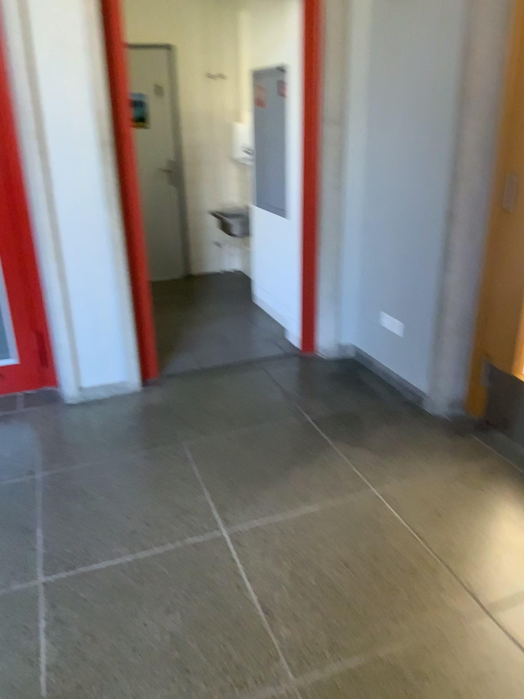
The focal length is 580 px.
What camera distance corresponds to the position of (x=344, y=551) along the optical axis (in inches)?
83.7

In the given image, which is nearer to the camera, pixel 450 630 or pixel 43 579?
pixel 450 630

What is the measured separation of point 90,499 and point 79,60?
204 centimetres

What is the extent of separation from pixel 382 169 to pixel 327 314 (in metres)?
1.00

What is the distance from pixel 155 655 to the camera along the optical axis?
5.70ft

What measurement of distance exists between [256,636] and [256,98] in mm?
3457

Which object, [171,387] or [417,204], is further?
[171,387]

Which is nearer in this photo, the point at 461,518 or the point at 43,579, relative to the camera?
the point at 43,579

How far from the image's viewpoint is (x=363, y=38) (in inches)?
122

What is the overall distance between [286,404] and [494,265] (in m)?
1.27

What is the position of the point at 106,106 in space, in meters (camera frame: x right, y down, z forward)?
(-0.79, -1.20, 2.97)

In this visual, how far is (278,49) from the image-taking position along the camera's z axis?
366 centimetres

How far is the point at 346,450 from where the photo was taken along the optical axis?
2.74 meters

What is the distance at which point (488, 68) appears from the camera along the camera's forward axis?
97.6 inches

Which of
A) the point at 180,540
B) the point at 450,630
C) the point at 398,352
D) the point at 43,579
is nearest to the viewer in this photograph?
the point at 450,630

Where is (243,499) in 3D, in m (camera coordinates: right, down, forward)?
(-0.07, 0.66, 2.42)

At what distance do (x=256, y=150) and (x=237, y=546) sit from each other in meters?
2.94

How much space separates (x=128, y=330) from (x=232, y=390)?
0.70m

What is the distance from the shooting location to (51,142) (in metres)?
2.84

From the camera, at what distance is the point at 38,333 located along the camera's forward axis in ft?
11.0

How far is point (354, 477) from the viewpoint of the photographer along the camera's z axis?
2541mm

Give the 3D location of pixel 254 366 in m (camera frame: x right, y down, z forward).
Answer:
(-0.04, 0.15, 3.67)

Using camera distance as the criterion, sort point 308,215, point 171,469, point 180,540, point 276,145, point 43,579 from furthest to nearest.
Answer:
point 276,145 > point 308,215 > point 171,469 > point 180,540 > point 43,579
